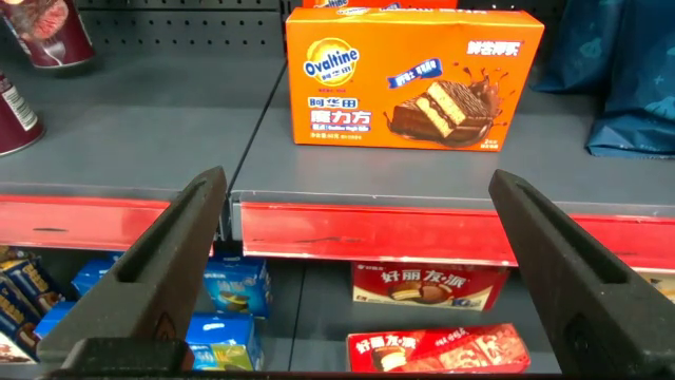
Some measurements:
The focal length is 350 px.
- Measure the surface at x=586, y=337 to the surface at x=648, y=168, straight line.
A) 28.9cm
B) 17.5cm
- A)
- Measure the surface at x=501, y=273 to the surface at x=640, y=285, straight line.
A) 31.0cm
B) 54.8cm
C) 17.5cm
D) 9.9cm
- B)
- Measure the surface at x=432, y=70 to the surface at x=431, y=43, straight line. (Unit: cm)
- 1.9cm.
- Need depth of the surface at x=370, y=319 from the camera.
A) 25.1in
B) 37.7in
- A)
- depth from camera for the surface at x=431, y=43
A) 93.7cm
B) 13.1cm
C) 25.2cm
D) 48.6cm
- C)
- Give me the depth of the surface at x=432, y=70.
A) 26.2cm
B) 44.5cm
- A)
